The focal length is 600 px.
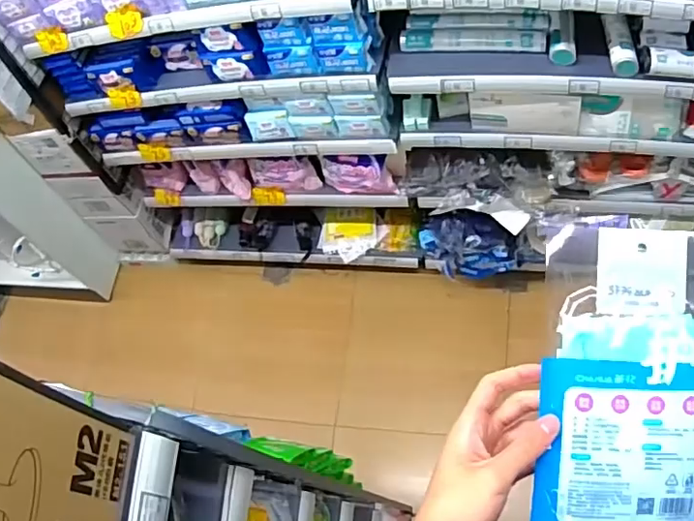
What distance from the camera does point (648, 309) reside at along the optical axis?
0.399 meters

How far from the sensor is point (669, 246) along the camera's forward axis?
405 mm

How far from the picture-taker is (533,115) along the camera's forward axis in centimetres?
122.9

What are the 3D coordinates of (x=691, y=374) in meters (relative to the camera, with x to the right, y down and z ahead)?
(0.243, 0.081, 0.371)

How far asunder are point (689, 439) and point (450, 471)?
0.572 ft

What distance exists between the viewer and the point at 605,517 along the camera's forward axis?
36.5cm

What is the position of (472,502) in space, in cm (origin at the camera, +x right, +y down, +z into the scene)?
(8.0, 16.1, 36.9)

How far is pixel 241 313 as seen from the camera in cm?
199.2

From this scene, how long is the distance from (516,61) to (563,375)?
34.99 inches

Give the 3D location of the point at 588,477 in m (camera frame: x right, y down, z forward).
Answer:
(0.168, 0.155, 0.380)

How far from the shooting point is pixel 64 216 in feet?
6.155

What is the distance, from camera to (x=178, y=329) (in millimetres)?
2023

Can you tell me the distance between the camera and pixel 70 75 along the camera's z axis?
54.51 inches

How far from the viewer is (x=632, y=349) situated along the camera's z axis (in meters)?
0.394
